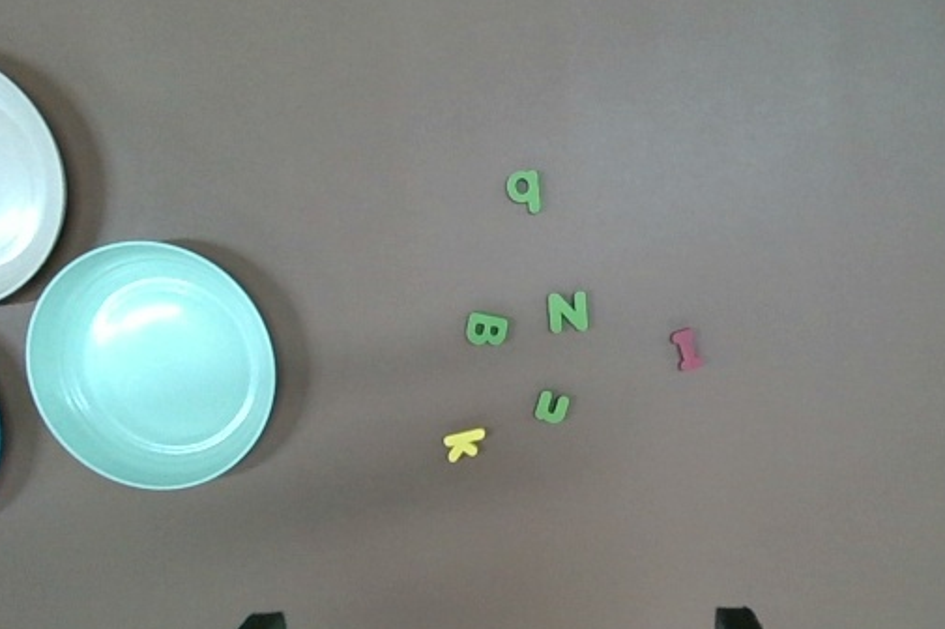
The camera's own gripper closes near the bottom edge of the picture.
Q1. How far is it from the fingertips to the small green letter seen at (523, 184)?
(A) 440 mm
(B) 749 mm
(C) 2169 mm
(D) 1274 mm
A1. (A)

